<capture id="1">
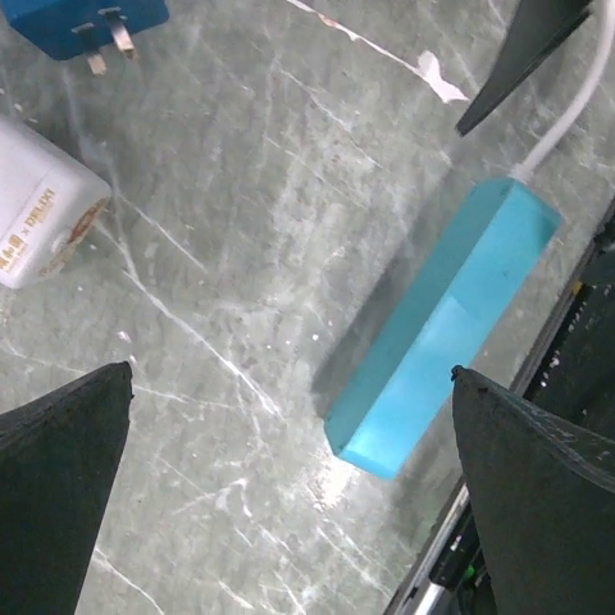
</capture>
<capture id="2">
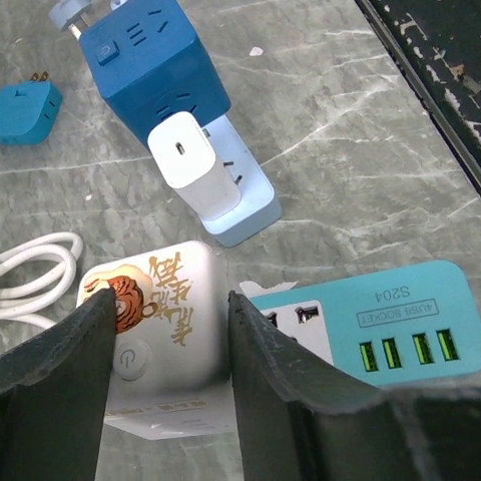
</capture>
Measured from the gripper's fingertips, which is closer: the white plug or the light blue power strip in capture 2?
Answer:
The white plug
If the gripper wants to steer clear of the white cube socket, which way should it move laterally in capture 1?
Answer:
Right
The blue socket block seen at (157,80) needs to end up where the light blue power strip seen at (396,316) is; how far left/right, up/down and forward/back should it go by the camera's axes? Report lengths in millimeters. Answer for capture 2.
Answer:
Right by 107 millimeters; down by 117 millimeters; back by 39 millimeters
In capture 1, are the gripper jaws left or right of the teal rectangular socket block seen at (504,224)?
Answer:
Left
